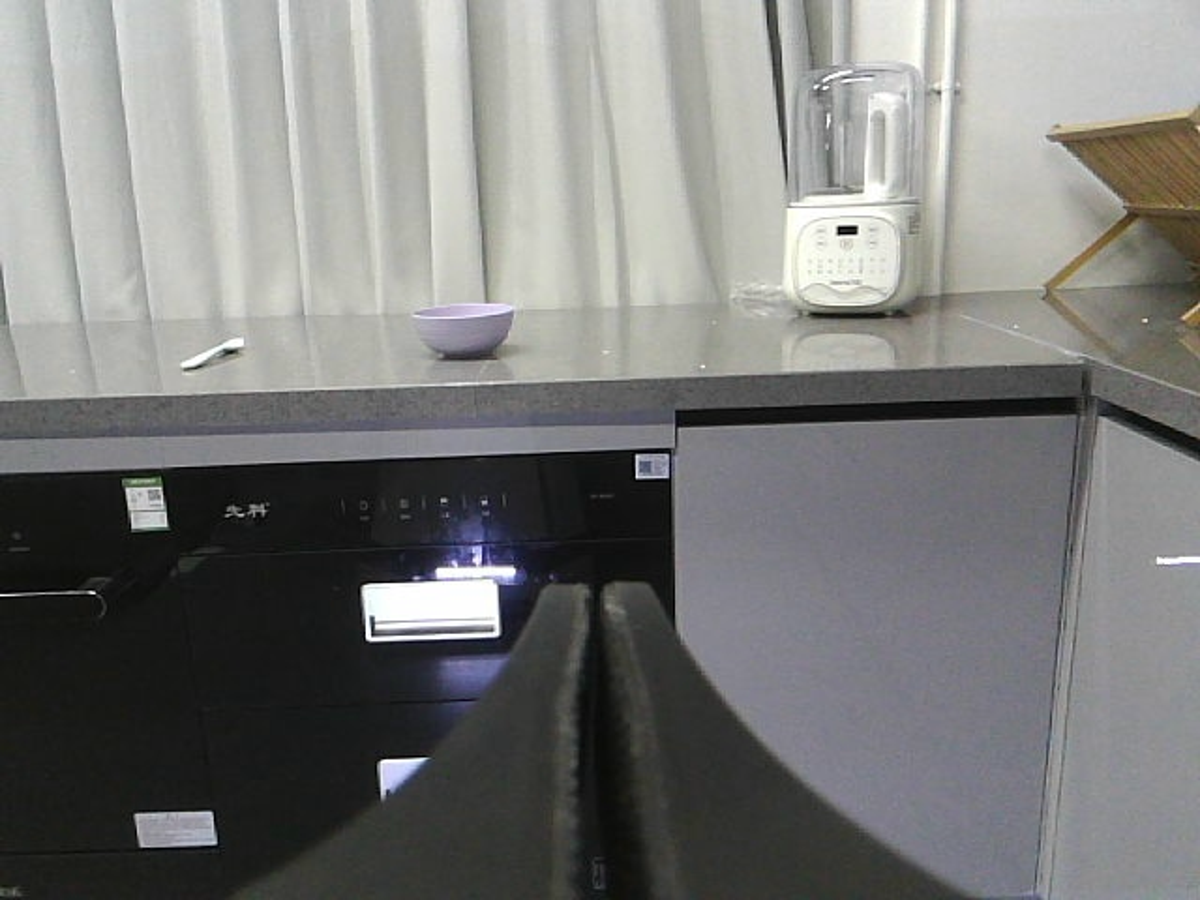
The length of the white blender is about 37 cm.
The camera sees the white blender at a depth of 137 cm.
